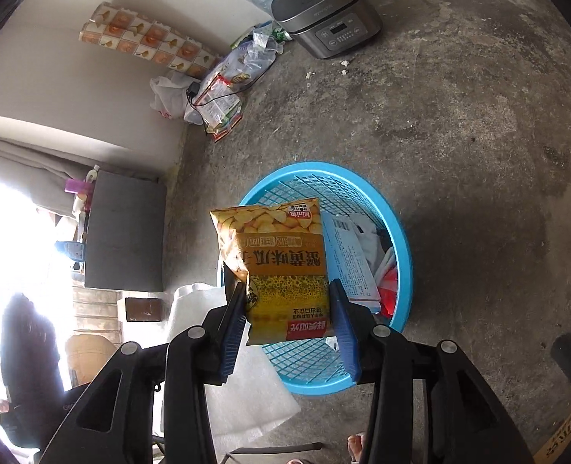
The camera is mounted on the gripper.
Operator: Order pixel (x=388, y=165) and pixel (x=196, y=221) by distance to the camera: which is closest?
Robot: pixel (x=388, y=165)
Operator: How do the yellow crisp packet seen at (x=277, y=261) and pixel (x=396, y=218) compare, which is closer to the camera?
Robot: yellow crisp packet seen at (x=277, y=261)
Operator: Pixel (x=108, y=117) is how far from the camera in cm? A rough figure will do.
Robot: 76
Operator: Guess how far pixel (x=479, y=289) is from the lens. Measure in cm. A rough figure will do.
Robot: 25
